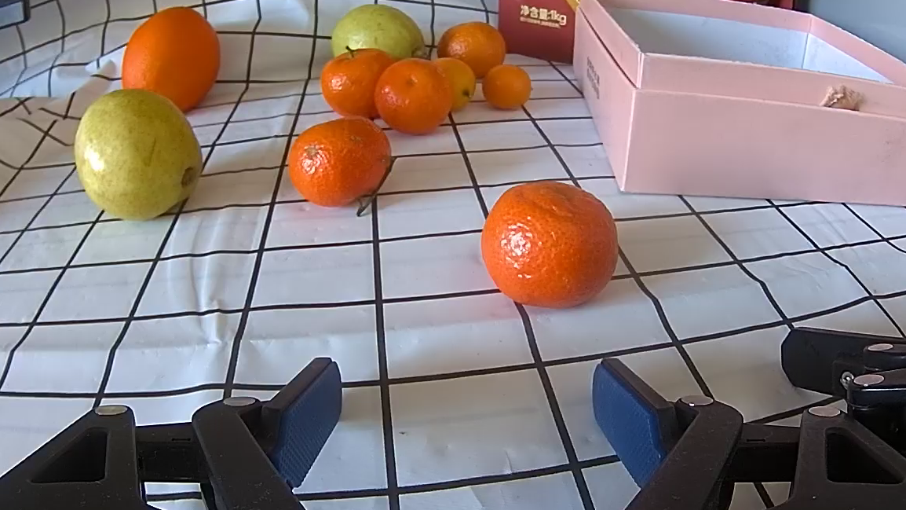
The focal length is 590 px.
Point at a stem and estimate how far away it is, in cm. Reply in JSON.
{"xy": [365, 207], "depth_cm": 25.6}
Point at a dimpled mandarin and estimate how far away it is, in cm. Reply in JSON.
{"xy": [548, 241], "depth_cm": 18.1}
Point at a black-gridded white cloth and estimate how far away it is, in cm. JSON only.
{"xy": [68, 311], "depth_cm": 19.5}
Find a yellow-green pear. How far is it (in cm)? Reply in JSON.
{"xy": [136, 152], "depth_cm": 22.5}
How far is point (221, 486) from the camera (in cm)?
7.1
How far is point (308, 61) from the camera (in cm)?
42.5
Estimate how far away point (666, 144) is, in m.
0.253
